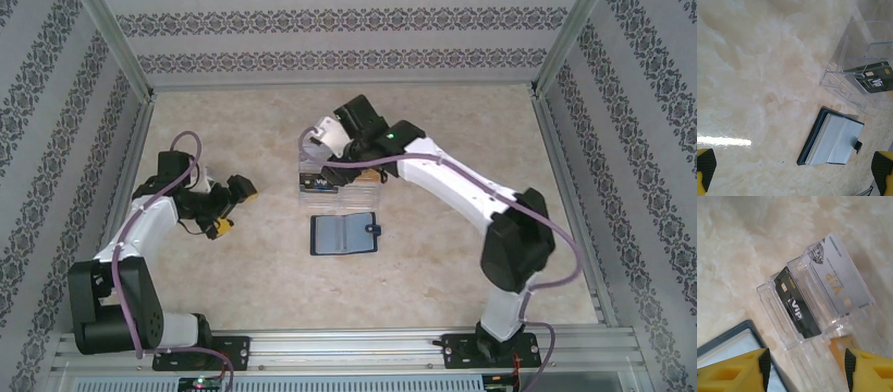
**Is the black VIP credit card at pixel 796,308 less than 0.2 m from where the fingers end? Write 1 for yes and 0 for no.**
1

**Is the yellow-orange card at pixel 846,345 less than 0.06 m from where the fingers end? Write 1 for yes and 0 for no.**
0

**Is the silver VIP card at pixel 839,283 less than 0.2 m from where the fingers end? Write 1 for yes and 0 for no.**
1

